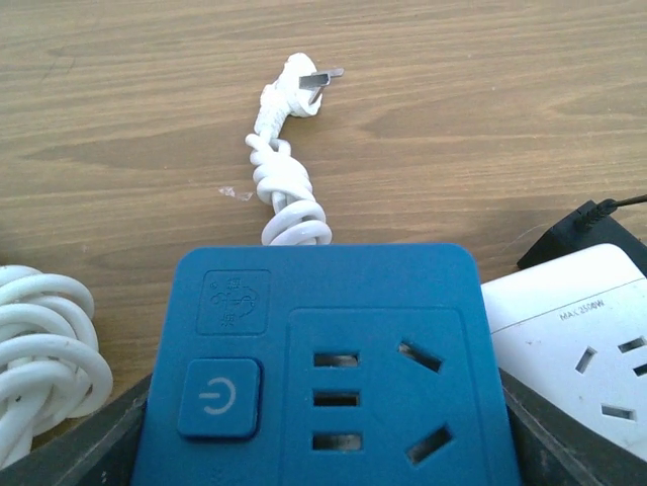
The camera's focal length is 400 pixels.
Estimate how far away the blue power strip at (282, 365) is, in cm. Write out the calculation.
True span: about 5.9 cm
Opposite edges: (156, 365), (495, 365)
Span in the image = 495 - 156 = 339 px
Depth = focal length * true span / span in the image = 400 * 5.9 / 339 = 7.0 cm
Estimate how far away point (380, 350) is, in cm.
6.8
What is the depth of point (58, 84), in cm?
24.9
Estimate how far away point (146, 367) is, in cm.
16.7
